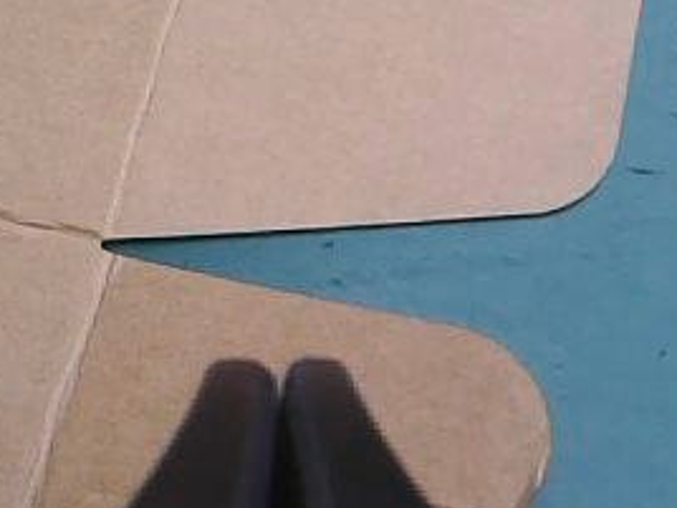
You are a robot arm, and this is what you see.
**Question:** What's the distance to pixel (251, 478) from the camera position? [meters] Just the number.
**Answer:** 0.097

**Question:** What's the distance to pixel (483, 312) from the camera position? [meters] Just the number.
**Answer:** 0.244

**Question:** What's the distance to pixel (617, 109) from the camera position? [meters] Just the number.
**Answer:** 0.255

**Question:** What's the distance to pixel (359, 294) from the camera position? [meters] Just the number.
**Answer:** 0.242

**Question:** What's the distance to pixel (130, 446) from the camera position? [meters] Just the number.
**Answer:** 0.231

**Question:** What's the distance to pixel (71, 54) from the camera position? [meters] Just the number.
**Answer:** 0.256

